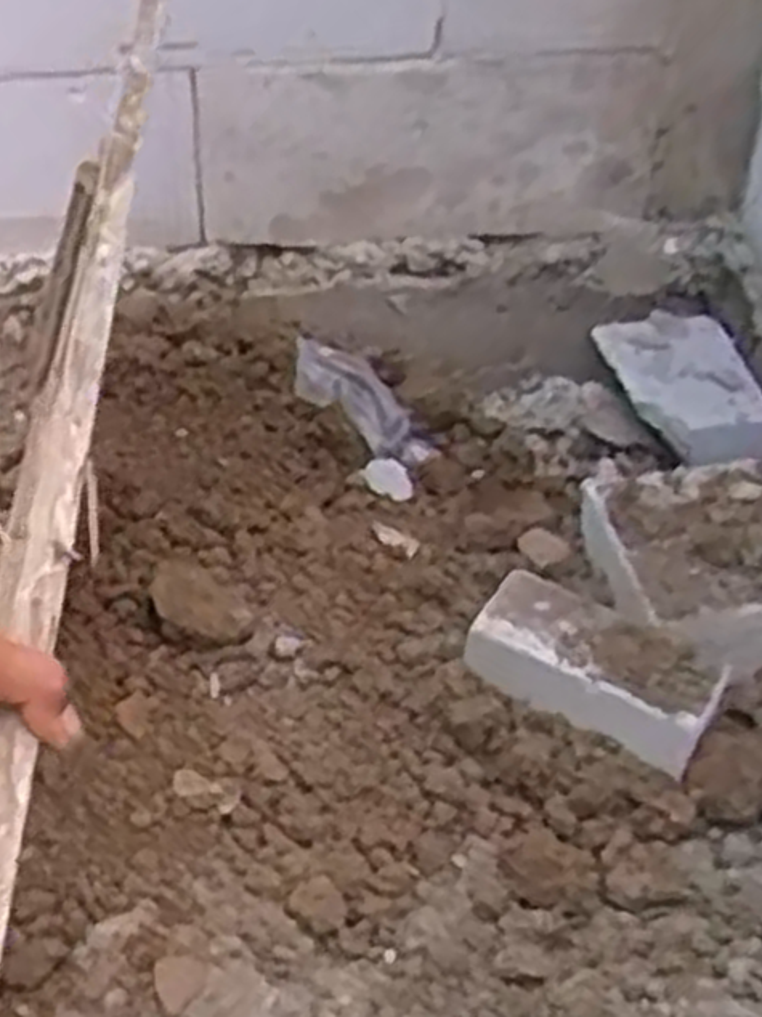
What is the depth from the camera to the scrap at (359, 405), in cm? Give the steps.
Opposite edges: (296, 342), (436, 454)
Real size across the view ≈ 20.3 cm
Size in pixels = √((436 - 296)² + (454 - 342)²) = 179 px
Focal length ≈ 1270 px
Distance = focal length · real size / size in pixels = 1270 · 20.3 / 179 = 144.0 cm
